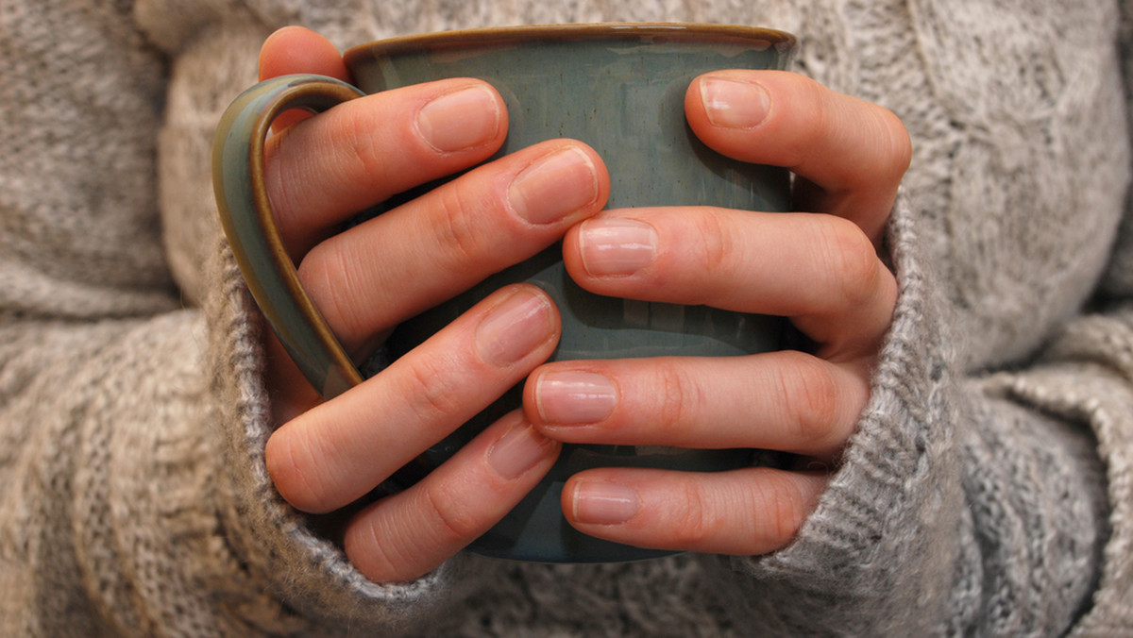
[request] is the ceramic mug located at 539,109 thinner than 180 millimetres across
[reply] yes
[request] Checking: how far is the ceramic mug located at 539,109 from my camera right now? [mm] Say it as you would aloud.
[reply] one hundred fifty-one millimetres
